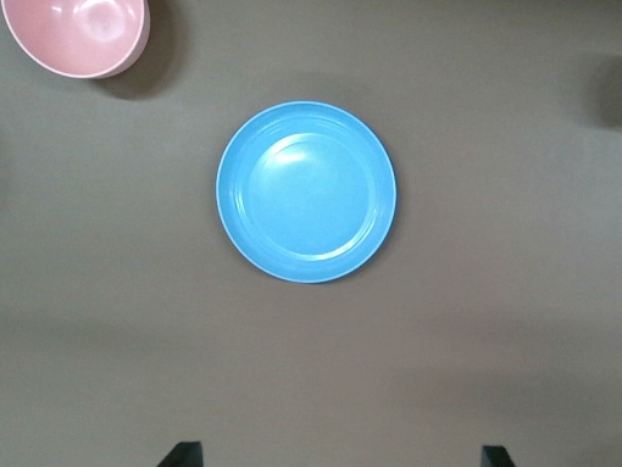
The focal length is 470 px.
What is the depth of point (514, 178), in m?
0.547
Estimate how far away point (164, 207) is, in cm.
54.5
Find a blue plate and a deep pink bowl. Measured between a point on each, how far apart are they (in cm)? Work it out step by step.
Blue plate: pixel (305, 173), depth ≈ 53.6 cm
Deep pink bowl: pixel (83, 33), depth ≈ 49.8 cm
Gap across the image ≈ 27.2 cm
Depth gap = 53.6 − 49.8 = 3.8 cm
Total distance = √(gap across the image² + depth gap²) = √(27.2² + 3.8²) = 27.5 cm
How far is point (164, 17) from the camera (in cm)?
50.8
